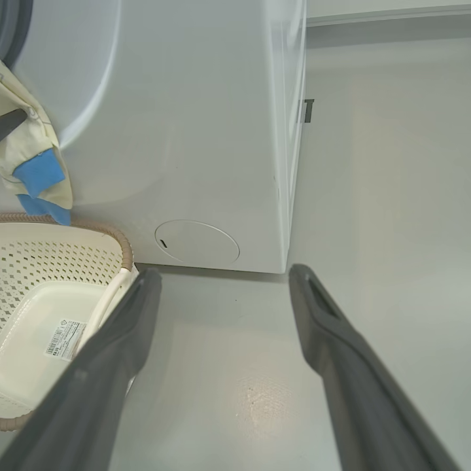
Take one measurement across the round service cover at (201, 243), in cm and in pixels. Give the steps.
Actual size ≈ 10.8 cm
Edges: (155, 240), (238, 247)
Apparent size = sqrt((238 - 155)^2 + (247 - 240)^2) = 83 px
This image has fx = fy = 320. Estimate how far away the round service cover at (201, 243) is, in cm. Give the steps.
Depth = focal length * actual size / apparent size = 320 * 10.8 / 83 = 41.6 cm
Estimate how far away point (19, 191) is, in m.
0.34
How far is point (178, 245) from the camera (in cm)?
41.2
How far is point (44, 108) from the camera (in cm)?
29.3
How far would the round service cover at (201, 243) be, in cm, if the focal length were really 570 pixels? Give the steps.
Depth = focal length * actual size / apparent size = 570 * 10.8 / 83 = 74.2 cm
